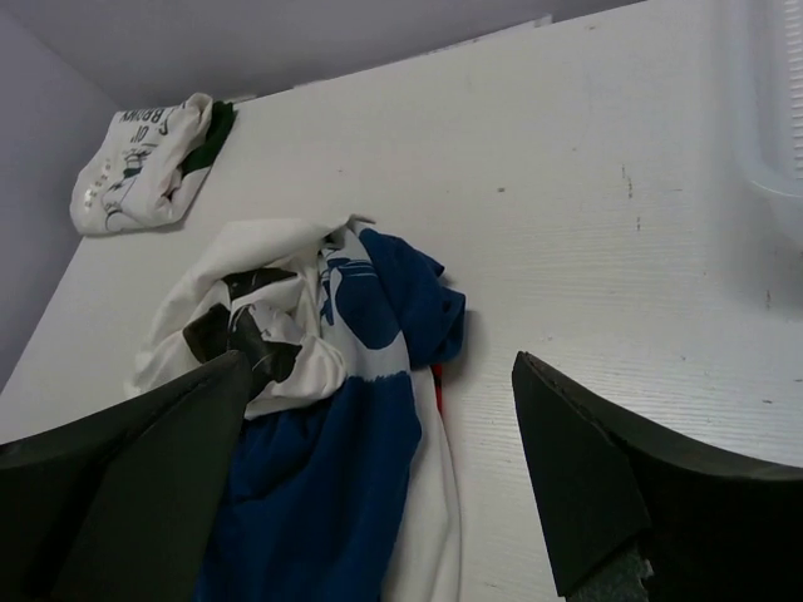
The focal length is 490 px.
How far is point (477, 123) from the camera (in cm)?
50.8
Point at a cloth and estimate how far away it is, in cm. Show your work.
Location: (141, 182)
Endpoints: (110, 232), (182, 103)
Apparent size = sqrt((182 - 110)^2 + (232 - 103)^2) = 148 px
True size ≈ 22.2 cm
Distance from the camera = focal length * true size / apparent size = 490 * 22.2 / 148 = 73.5 cm
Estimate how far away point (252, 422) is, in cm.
36.0
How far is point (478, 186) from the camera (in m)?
0.472
